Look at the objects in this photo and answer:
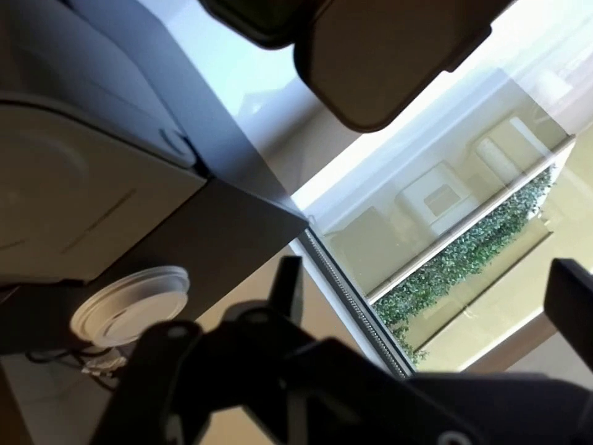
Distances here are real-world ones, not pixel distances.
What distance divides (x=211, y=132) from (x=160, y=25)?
21.3cm

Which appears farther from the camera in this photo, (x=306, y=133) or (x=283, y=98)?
(x=306, y=133)

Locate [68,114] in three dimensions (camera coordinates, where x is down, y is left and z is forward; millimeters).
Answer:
(-54, 113, 239)

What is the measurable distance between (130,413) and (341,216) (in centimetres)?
109.8

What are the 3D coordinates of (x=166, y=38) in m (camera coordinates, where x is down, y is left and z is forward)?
(-0.207, 0.144, 0.525)

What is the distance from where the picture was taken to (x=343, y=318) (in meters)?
0.959

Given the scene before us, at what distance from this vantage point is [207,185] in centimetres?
34.7

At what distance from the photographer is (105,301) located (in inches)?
15.81

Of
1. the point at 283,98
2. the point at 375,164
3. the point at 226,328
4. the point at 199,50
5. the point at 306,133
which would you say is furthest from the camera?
the point at 375,164

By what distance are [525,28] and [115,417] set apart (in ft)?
3.408

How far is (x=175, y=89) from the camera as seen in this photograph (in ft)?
1.352

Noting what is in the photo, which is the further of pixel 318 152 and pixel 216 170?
pixel 318 152

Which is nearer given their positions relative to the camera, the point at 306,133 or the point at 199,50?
the point at 199,50

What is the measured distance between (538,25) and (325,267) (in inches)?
27.04

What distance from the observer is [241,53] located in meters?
0.698

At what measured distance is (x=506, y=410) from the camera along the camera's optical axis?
0.083 metres

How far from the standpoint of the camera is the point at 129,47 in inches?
14.76

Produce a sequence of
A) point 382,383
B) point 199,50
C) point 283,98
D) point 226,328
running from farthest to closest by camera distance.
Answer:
point 283,98, point 199,50, point 226,328, point 382,383

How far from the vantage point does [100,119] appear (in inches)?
10.04

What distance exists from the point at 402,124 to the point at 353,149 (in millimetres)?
129

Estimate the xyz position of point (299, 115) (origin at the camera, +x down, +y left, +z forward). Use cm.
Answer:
(-21.4, -0.7, 91.5)

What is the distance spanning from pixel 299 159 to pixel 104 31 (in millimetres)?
594

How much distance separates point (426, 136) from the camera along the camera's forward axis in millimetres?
1069
